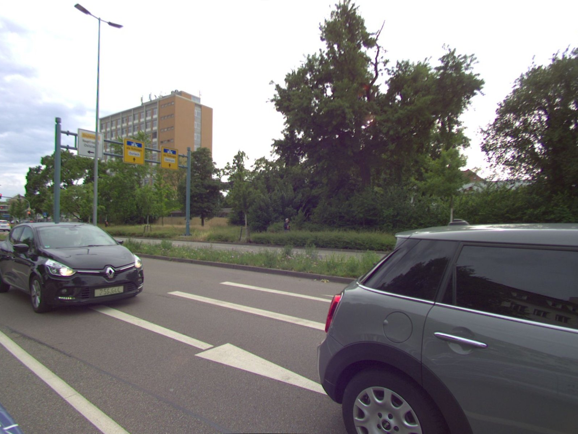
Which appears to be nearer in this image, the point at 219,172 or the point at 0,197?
the point at 219,172

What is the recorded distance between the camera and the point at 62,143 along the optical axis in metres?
22.6

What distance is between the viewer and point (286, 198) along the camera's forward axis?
132 ft

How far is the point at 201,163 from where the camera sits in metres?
47.7

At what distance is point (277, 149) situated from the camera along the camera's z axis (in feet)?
103

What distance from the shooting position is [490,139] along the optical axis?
22722 millimetres

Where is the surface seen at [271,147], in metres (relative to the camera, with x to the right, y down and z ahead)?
(-1.66, -6.06, 32.34)

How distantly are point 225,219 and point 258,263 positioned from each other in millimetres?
45776

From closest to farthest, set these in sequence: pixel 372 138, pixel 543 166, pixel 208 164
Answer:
pixel 543 166 → pixel 372 138 → pixel 208 164

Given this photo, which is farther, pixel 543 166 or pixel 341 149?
pixel 341 149

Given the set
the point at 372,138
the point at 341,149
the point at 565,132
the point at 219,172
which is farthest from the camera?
the point at 219,172

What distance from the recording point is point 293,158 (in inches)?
1242

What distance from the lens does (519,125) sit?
2337 centimetres

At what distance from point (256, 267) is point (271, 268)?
546mm

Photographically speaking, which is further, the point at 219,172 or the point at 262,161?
the point at 219,172

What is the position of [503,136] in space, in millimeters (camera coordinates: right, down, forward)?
(13122, -4804, 23057)

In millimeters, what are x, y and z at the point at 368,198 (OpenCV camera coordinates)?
(6583, -1477, 30656)

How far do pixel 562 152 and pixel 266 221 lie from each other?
23.7m

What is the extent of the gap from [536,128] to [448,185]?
1047 centimetres

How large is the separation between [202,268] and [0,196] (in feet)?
215

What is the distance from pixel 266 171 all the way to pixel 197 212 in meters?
12.2

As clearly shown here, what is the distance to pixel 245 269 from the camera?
1007 cm

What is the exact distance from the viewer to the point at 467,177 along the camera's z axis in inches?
701
